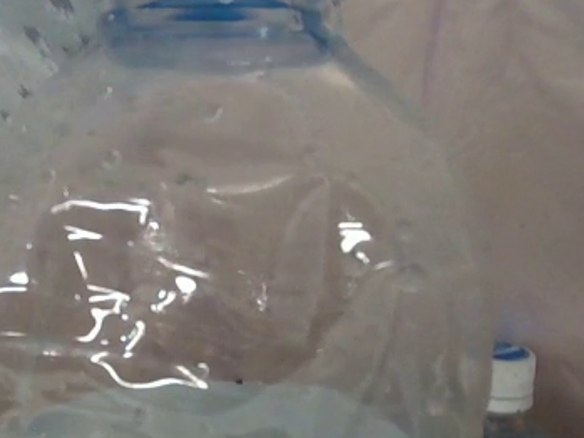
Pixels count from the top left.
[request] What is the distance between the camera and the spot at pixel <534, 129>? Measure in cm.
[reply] 19.5
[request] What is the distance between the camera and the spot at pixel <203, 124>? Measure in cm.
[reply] 8.9
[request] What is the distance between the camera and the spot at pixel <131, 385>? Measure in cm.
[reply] 6.6
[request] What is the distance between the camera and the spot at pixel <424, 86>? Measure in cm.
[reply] 18.8
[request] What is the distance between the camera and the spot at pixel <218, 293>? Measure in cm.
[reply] 7.6
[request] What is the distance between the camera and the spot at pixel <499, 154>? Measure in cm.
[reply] 20.5
